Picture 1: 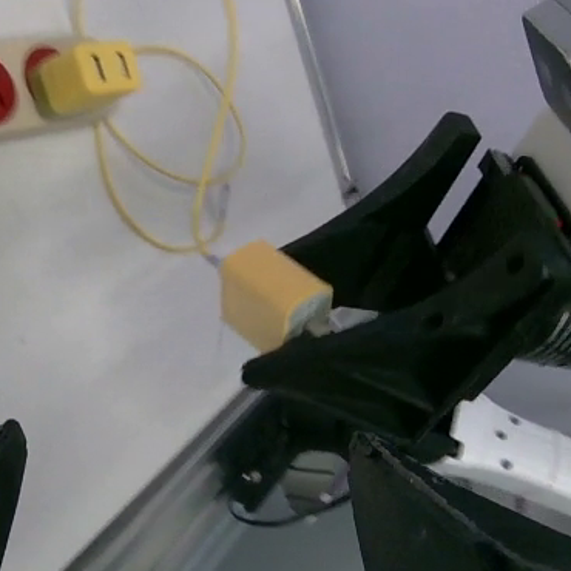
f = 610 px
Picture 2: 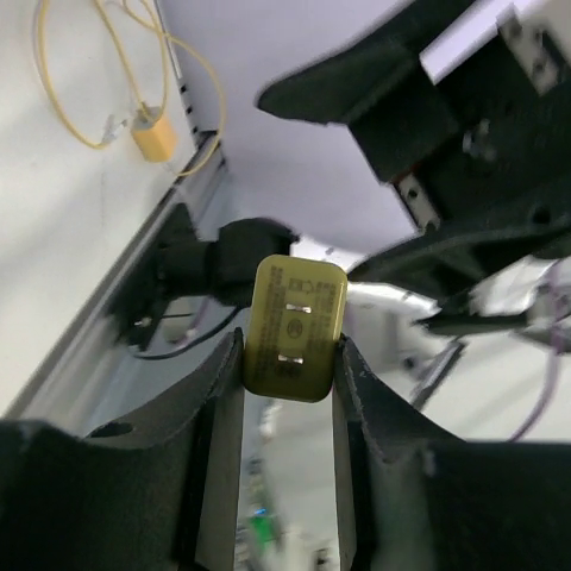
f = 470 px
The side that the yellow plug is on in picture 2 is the left.
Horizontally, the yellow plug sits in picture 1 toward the left.
